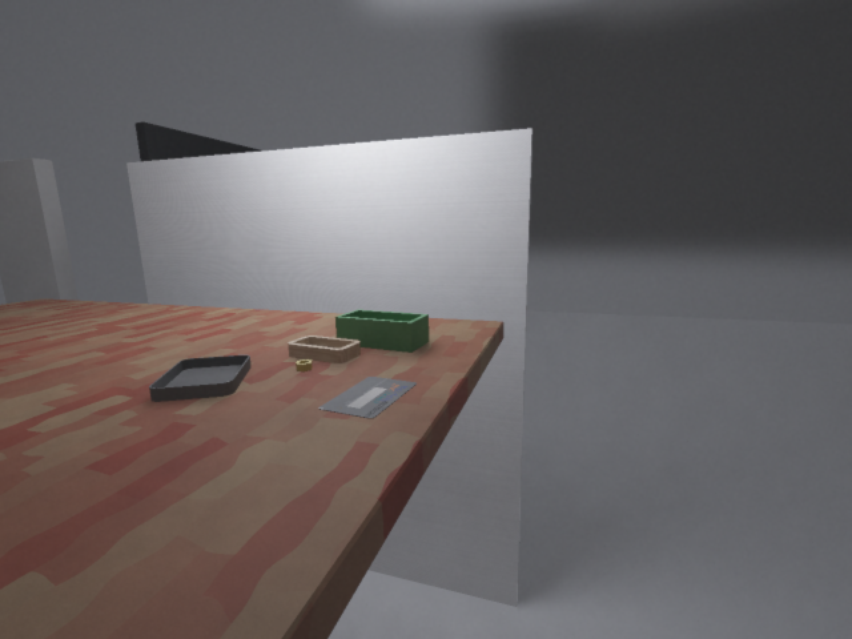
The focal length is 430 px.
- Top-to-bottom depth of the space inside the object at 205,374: 11 mm
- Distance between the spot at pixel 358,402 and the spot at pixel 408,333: 160 mm
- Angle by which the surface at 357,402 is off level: 0 deg
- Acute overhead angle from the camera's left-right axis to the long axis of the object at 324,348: 25 deg
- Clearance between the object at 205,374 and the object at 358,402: 96 mm
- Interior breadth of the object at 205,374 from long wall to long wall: 68 mm
